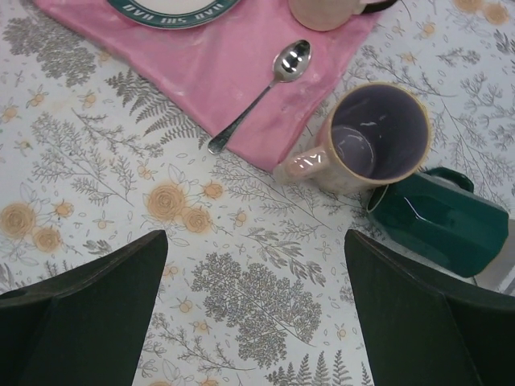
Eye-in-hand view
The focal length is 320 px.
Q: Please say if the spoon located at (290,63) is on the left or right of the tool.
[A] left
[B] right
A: [B] right
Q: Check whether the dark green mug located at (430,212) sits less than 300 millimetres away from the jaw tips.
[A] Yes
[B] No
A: [A] Yes
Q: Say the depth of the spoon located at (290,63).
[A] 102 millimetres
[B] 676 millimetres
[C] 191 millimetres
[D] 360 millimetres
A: [D] 360 millimetres
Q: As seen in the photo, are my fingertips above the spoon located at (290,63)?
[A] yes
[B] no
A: [B] no
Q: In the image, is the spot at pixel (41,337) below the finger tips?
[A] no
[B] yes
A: [B] yes
